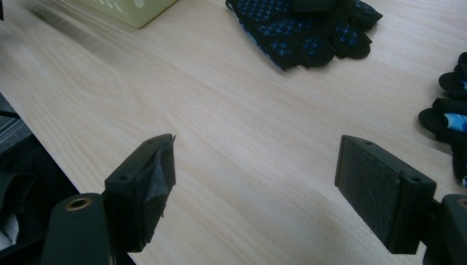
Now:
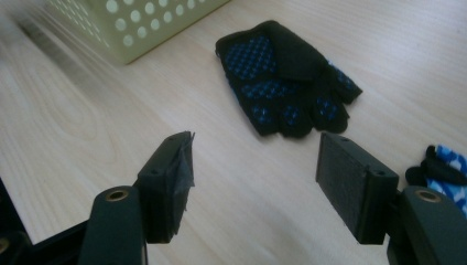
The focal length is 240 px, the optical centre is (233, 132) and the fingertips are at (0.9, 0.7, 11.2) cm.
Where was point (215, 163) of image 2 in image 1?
[242, 101]
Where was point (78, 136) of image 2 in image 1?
[104, 95]
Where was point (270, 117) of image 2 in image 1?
[290, 50]
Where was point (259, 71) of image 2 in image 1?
[273, 12]
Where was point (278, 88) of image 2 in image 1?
[294, 25]
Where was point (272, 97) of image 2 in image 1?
[289, 33]
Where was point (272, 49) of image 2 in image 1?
out of view
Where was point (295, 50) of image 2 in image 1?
out of view
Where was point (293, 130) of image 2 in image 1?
[314, 60]
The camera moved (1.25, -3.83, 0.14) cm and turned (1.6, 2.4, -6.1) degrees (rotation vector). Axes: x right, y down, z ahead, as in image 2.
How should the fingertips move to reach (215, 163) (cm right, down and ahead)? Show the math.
Match in image 1: (242, 101)
Lens distortion: small
Without the rotation = (242, 101) rotated by (-1.6, -2.4, 6.1) degrees = (235, 108)
Disparity in y = 108 - 163 = -55 px
Pixels from centre = 108 - 132 = -24 px
Depth = (focal length × move down - pixels from centre × move ahead) / disparity = (240 × (-3.83) - (-24) × 0.14) / (-55) = (-919.2 - (-3.36)) / (-55) = -915.84 / (-55) = 16.7 cm
Right of the camera = (x - centre x) × depth / focal length = (215 - 233) × 16.7 / 240 = -1.3 cm
Down from the camera = (y - centre y) × depth / focal length = (163 - 132) × 16.7 / 240 = 2.2 cm
Offset = (right, down, depth) - fingertips = (-1.3, 2.2, 16.7) - (0.9, 0.7, 11.2) = (-2.2, 1.5, 5.5) cm
Between the fingers? no
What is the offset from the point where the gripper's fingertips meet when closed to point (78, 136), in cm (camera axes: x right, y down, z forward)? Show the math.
Match in image 1: (104, 95)
Lens distortion: small
Without the rotation = (104, 95) rotated by (-1.6, -2.4, 6.1) degrees = (96, 87)
Disparity in y = 87 - 136 = -49 px
Pixels from centre = 87 - 132 = -45 px
Depth = (focal length × move down - pixels from centre × move ahead) / disparity = (240 × (-3.83) - (-45) × 0.14) / (-49) = (-919.2 - (-6.3)) / (-49) = -912.9 / (-49) = 18.6 cm
Right of the camera = (x - centre x) × depth / focal length = (78 - 233) × 18.6 / 240 = -12.0 cm
Down from the camera = (y - centre y) × depth / focal length = (136 - 132) × 18.6 / 240 = 0.3 cm
Offset = (right, down, depth) - fingertips = (-12.0, 0.3, 18.6) - (0.9, 0.7, 11.2) = (-12.9, -0.4, 7.4) cm
Between the fingers? no
